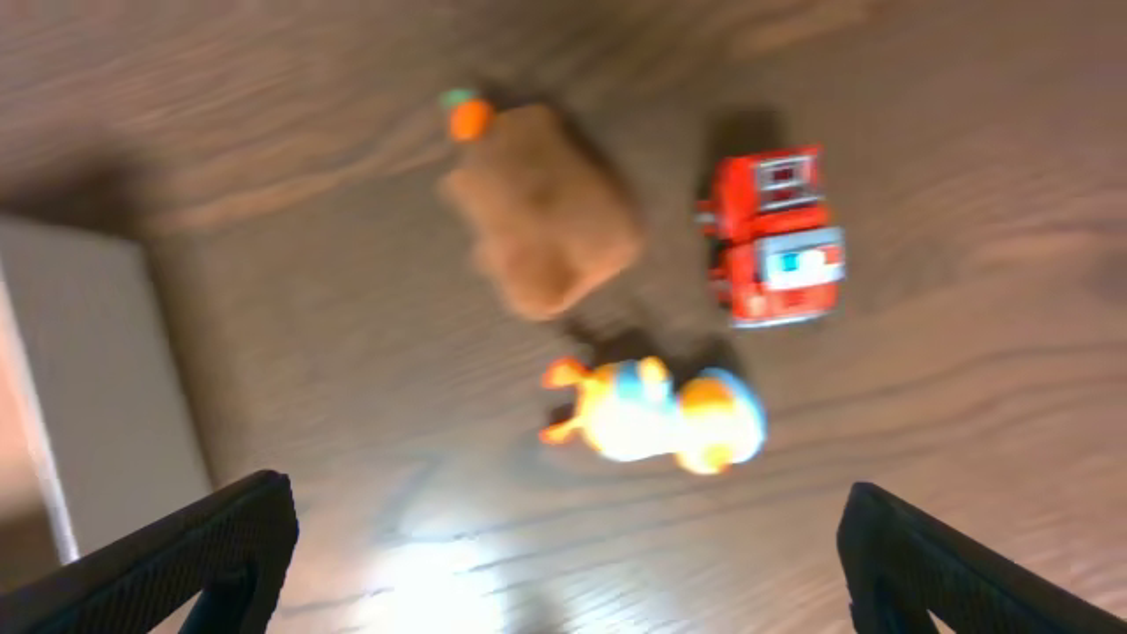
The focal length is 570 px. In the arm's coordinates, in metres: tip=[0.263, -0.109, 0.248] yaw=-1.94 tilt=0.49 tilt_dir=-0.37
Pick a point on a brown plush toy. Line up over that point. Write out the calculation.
Brown plush toy: at (541, 203)
Going straight down, the gripper lands at: (559, 399)
Gap right in the picture ≈ -0.009 m
Gap up in the picture ≈ 0.105 m
Picture right, in the arm's axes = (cos(yaw), sin(yaw)) = (cos(-1.94), sin(-1.94)) = (-0.361, -0.933)
Picture up, in the arm's axes = (-sin(yaw), cos(yaw)) = (0.933, -0.361)
Move = gap right × picture right + gap up × picture up = -0.009 × (-0.361, -0.933) + 0.105 × (0.933, -0.361) = (0.101, -0.030) m
Target = tip + move = (0.263, -0.109) + (0.101, -0.030) = (0.364, -0.139) m
Length of the move = √(0.101² + (-0.030)²) = 0.105 m
Lined up before the move (within 0.02 m)? 0.105 ≥ 0.02, so no
